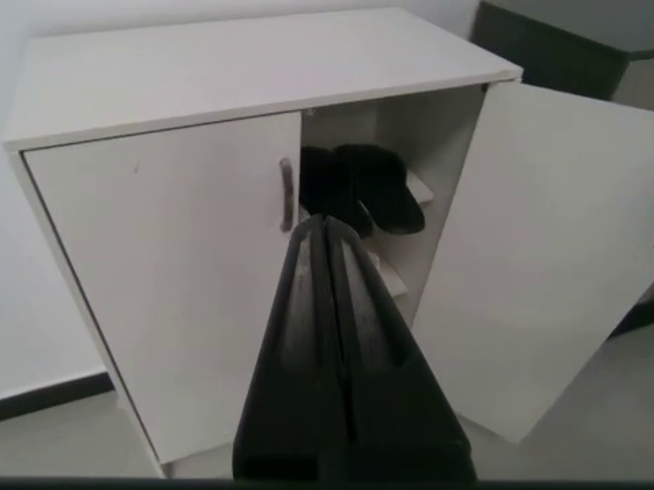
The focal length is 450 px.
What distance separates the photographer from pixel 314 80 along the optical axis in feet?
1.337

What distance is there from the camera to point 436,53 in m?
0.481

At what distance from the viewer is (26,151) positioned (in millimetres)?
311

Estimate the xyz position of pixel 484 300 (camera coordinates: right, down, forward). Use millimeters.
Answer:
(215, 76, 642)

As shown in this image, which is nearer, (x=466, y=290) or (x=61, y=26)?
(x=61, y=26)

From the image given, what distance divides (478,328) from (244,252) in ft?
1.276

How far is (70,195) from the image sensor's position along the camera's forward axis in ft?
1.132

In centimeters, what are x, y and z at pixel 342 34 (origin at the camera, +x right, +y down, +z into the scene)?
(1.6, -23.9, 51.6)

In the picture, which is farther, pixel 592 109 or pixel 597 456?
pixel 597 456

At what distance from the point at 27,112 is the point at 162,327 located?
25.5 centimetres

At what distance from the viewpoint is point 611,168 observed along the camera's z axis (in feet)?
1.561

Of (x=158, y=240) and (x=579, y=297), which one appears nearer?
(x=158, y=240)

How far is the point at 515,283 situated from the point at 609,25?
36.1 centimetres

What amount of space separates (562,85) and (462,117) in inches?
6.54

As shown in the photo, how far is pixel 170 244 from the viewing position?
0.421m

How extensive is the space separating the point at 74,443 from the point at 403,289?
2.326 ft

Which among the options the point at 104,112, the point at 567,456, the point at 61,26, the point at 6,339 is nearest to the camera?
the point at 104,112

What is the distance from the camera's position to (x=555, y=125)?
474mm

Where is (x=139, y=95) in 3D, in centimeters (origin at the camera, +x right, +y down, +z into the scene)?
(-15.7, -12.5, 36.4)

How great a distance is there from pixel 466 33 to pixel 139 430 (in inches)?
30.21

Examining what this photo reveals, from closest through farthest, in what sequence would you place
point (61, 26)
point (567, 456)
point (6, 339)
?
point (61, 26) < point (6, 339) < point (567, 456)

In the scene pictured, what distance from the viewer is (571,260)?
552mm

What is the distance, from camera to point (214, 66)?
0.422 metres
